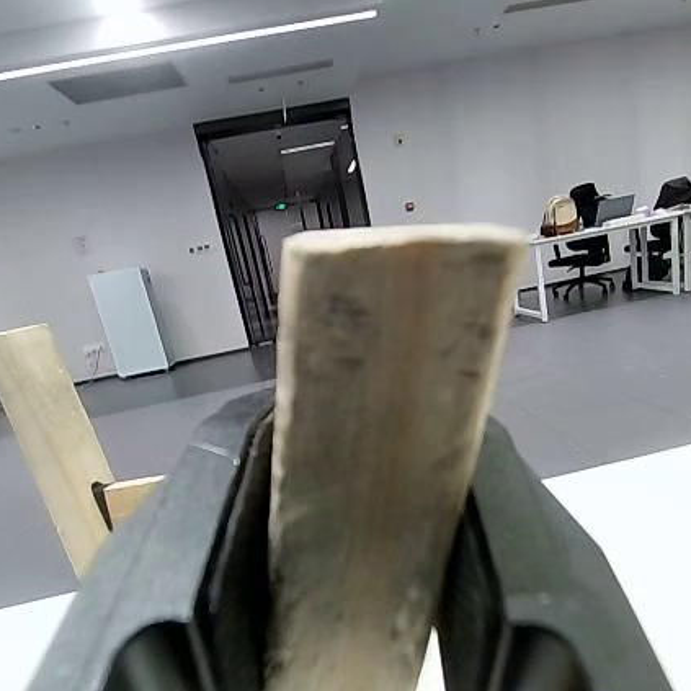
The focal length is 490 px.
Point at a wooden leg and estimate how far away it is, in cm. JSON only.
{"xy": [394, 314], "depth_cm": 5.6}
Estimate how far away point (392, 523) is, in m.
0.06
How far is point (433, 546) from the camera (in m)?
0.07
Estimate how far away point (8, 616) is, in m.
0.38
